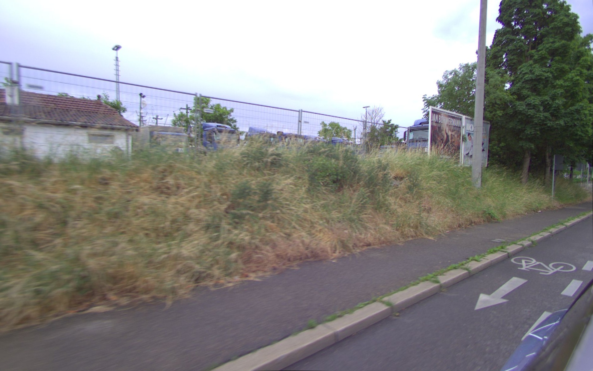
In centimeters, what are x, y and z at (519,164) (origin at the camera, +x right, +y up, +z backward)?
(1802, 130, -2434)

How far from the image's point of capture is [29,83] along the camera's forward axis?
5818 millimetres

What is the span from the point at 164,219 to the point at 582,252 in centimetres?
867

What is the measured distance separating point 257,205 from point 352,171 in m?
3.84

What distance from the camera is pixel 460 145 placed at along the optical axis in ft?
56.4

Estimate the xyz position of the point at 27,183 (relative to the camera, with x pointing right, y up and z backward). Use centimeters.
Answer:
(-376, -3, -435)

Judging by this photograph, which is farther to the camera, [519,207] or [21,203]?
[519,207]

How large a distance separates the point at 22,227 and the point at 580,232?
13.5 metres

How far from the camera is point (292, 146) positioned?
32.1 ft

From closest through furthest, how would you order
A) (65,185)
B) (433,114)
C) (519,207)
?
(65,185), (519,207), (433,114)

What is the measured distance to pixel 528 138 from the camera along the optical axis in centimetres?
1935

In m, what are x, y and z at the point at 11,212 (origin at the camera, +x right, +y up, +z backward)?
(-3.68, -0.38, -4.02)

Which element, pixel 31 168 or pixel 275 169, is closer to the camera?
pixel 31 168

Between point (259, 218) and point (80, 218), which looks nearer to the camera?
point (80, 218)

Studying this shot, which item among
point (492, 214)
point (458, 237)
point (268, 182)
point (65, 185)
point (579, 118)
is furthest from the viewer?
point (579, 118)

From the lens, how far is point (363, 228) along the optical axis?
6547 millimetres

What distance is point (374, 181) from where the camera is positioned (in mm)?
8400

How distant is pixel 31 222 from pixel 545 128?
23682 mm

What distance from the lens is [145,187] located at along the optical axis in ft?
17.8

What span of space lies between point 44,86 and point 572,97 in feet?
79.9

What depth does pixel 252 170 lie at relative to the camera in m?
8.12

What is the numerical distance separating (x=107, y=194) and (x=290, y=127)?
613cm

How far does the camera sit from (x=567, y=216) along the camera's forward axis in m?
13.0
